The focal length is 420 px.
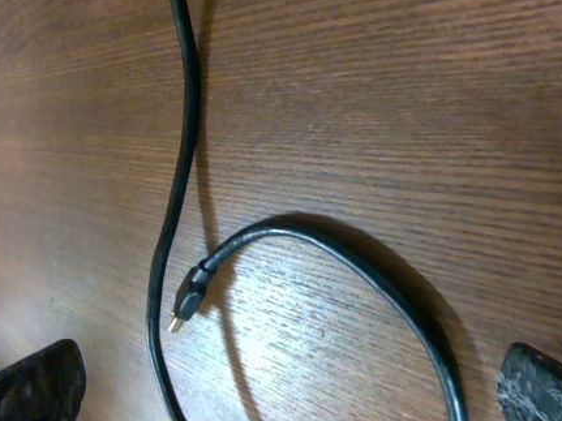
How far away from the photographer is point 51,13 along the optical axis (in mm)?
237

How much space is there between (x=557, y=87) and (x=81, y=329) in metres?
0.292

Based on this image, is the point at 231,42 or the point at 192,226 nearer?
the point at 231,42

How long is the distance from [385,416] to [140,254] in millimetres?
141

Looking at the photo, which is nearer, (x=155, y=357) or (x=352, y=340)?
(x=352, y=340)

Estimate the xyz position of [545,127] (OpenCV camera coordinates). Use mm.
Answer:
(59, -19, 93)

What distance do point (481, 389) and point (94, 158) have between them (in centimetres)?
21.1

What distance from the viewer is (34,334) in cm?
34.9

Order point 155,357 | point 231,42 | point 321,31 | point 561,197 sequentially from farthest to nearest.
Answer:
point 155,357 → point 231,42 → point 321,31 → point 561,197

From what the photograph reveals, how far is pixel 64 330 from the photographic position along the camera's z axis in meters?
0.304

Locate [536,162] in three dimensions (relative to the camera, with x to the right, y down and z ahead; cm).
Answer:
(5.9, -1.1, 9.5)

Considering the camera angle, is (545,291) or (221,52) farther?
(221,52)

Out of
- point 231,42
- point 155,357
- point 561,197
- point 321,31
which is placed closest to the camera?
point 561,197

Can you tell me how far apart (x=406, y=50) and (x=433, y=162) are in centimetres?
3.0

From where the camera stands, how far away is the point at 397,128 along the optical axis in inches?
4.57

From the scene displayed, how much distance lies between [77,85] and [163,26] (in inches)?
3.26

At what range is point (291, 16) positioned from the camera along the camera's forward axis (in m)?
0.133

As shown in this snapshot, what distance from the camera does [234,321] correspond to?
0.177 m

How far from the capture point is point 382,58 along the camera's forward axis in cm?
11.6

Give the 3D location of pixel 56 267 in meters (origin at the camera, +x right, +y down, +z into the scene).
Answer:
(-0.154, 0.040, 0.293)

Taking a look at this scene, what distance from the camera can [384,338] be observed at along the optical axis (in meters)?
0.130

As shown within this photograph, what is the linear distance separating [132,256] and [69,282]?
0.295 feet

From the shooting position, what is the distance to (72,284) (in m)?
0.280
